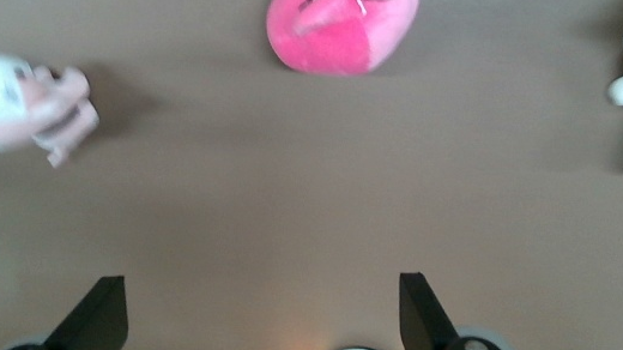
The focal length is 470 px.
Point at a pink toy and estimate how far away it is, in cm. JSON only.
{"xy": [340, 14], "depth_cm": 49.4}
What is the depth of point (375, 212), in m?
0.72
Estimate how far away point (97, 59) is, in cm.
69.8
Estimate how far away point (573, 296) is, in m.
0.72
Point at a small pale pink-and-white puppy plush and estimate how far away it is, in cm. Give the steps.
Pixel: (12, 104)
Opposite edges: (11, 149), (25, 61)
Apparent size = √((25 - 11)² + (149 - 61)²) = 89 px
True size ≈ 11.6 cm
Distance from the camera = focal length × true size / apparent size = 470 × 11.6 / 89 = 61.3 cm
